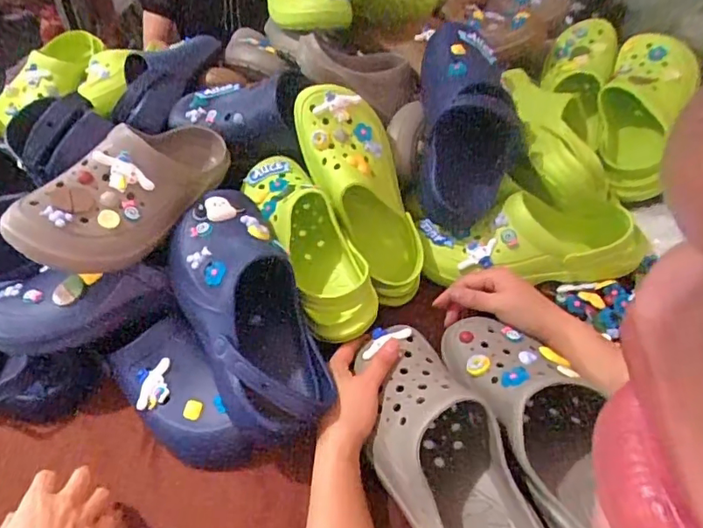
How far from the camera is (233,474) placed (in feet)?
1.771

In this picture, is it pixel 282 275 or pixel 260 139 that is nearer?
pixel 282 275

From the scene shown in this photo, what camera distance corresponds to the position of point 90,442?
23.33 inches

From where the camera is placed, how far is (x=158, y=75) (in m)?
0.741

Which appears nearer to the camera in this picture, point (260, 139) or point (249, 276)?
point (249, 276)

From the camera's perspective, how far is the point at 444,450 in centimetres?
53.0

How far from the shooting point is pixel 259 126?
74.9 cm

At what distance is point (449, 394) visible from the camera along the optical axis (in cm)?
48.2

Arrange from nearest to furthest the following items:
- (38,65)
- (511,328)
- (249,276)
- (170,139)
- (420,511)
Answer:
1. (420,511)
2. (249,276)
3. (511,328)
4. (170,139)
5. (38,65)

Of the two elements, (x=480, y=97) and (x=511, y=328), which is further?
(x=480, y=97)

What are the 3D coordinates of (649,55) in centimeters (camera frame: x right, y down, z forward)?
(46.3, -32.5, 83.9)

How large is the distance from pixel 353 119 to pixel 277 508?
462 mm

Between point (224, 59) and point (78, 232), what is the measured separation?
1.524 feet

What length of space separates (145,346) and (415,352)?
290 mm

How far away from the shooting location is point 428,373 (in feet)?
1.736

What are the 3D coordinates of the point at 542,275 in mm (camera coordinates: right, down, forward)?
(244, 15, 690)

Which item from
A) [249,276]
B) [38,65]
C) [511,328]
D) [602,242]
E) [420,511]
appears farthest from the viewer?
[38,65]

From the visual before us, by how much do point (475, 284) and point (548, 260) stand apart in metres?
0.129

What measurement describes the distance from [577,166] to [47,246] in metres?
0.602

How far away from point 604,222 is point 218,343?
0.537 meters

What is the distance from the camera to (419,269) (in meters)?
0.674

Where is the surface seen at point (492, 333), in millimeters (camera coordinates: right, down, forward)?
(151, 74, 575)

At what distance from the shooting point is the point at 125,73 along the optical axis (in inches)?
34.44
